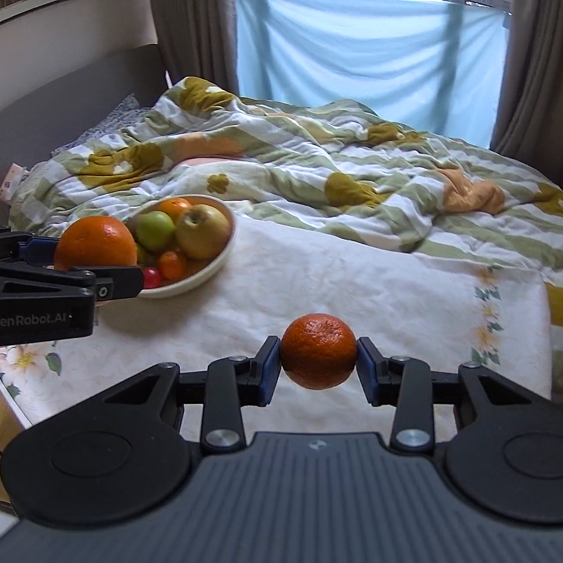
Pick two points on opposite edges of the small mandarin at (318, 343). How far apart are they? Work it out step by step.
Real size ≈ 3.2 cm
Endpoints: (318, 313), (318, 390)
Apparent size = 390 − 313 = 77 px
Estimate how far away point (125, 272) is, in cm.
16.1
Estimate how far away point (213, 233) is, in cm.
37.4
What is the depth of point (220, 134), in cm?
92.9
